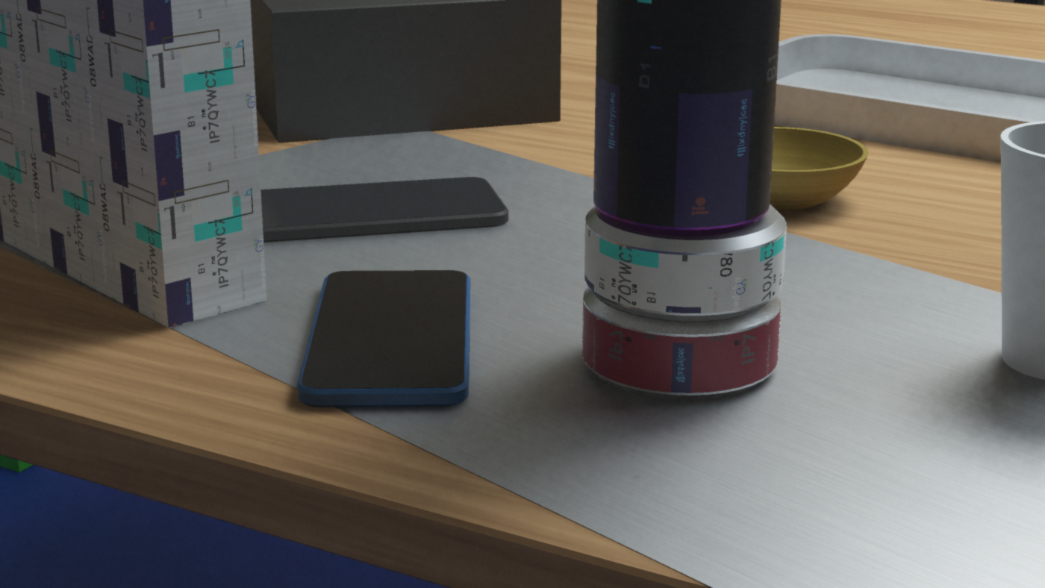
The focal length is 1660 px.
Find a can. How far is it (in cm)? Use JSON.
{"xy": [685, 269], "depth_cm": 66.8}
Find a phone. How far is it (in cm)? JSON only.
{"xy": [380, 208], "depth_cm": 91.2}
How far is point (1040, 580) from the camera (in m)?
0.56
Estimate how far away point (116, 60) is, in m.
0.74
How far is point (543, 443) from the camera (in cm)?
65.3
